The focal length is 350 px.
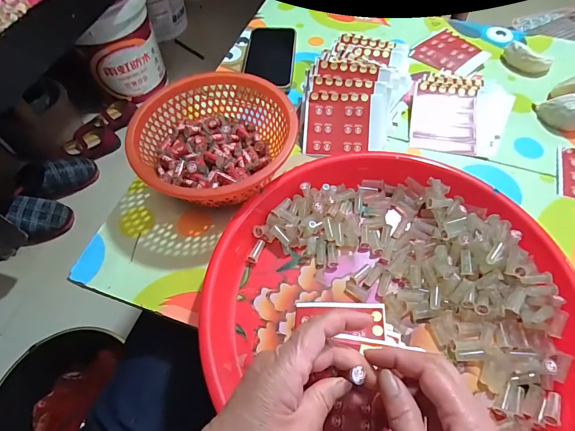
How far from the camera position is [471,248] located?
34.0 cm

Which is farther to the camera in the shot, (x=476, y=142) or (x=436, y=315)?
(x=476, y=142)

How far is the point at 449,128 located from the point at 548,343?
0.27 m

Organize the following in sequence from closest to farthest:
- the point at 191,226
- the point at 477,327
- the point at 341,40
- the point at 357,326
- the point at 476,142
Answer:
the point at 357,326 → the point at 477,327 → the point at 191,226 → the point at 476,142 → the point at 341,40

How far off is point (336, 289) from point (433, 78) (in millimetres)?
335

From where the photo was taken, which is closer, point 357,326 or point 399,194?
point 357,326

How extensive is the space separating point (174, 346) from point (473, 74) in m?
0.54

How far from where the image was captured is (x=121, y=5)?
983 millimetres

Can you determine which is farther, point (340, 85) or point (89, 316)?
point (89, 316)

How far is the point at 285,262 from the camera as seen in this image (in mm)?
362

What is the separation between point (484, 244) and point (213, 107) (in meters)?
0.34

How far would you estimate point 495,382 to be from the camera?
11.79 inches

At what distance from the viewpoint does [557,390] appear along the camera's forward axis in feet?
0.95

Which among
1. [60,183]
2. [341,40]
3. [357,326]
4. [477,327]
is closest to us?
[357,326]

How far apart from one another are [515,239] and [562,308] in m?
0.07

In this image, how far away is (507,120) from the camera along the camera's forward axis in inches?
18.44

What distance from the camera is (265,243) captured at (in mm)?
371

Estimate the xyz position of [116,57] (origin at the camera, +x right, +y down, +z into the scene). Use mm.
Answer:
(-538, -497, 1100)

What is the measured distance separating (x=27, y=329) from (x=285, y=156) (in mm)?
992

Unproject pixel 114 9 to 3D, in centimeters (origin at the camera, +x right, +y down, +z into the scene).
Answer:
(-48.9, -58.4, 98.8)

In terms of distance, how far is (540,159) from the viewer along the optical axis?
43.4 cm

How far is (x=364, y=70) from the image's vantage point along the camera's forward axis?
44.9 cm

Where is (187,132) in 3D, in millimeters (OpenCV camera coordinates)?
(-114, -94, 398)
